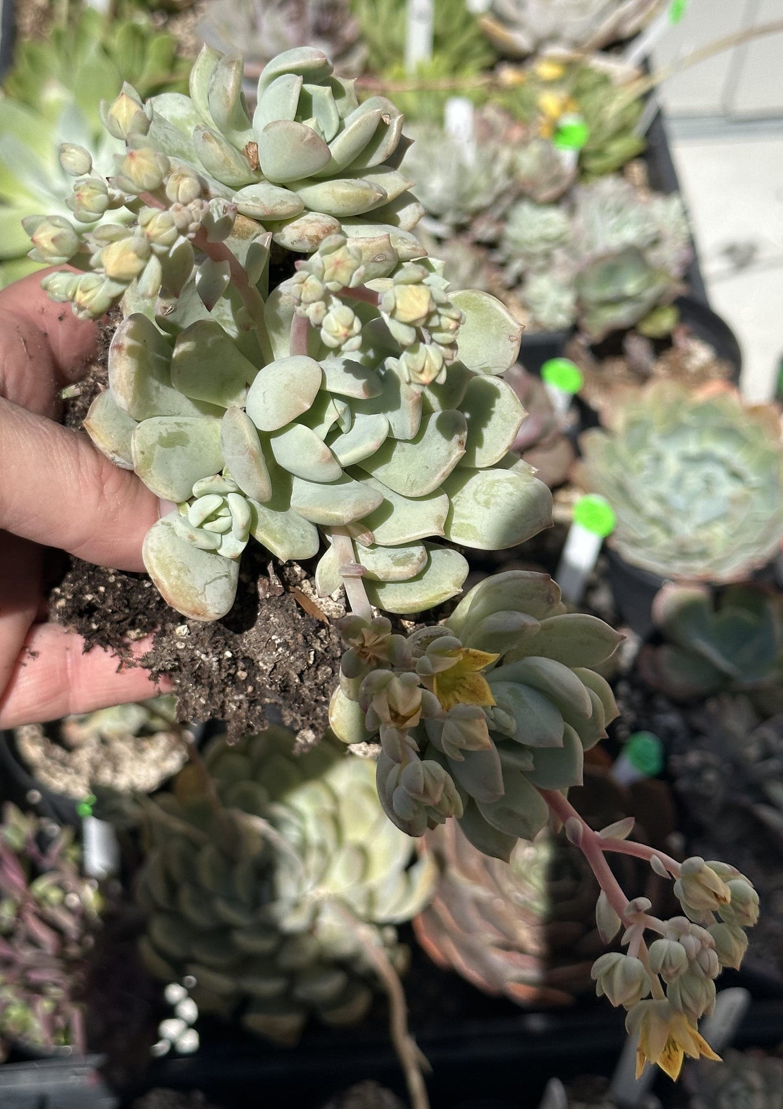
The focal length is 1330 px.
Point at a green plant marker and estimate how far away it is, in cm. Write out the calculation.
Pixel: (583, 545)
Edges: (565, 600), (599, 497)
Size in the image = sqrt((599 - 565)^2 + (600 - 497)^2) = 108 px
Physical size ≈ 4.5 cm
Depth = focal length * physical size / size in the image = 1330 * 4.5 / 108 = 55.4 cm
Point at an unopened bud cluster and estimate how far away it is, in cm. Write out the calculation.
Pixel: (138, 218)
Edges: (77, 315), (150, 109)
Size in the image = sqrt((150 - 77)^2 + (315 - 109)^2) = 219 px
Physical size ≈ 4.2 cm
Depth = focal length * physical size / size in the image = 1330 * 4.2 / 219 = 25.5 cm
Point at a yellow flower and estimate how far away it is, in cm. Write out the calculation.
Pixel: (666, 1037)
Edges: (629, 1012), (719, 1062)
Size in the image = sqrt((719 - 629)^2 + (1062 - 1012)^2) = 103 px
Physical size ≈ 2.0 cm
Depth = focal length * physical size / size in the image = 1330 * 2.0 / 103 = 25.8 cm
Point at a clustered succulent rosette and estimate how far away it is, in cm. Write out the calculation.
Pixel: (291, 349)
Edges: (171, 97), (419, 607)
Size in the image = sqrt((419 - 171)^2 + (607 - 97)^2) = 567 px
Physical size ≈ 12.7 cm
Depth = focal length * physical size / size in the image = 1330 * 12.7 / 567 = 29.8 cm
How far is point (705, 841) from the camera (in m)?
0.579
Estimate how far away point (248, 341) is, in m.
0.309
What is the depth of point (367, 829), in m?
0.523
